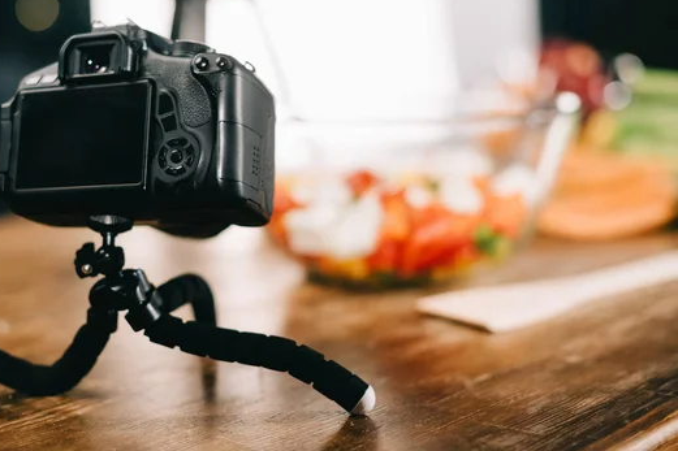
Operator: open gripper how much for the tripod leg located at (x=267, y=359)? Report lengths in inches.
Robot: About 0.6in.
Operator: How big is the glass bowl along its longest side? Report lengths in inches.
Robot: About 8.7in.
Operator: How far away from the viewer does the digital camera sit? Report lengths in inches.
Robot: About 21.6in.
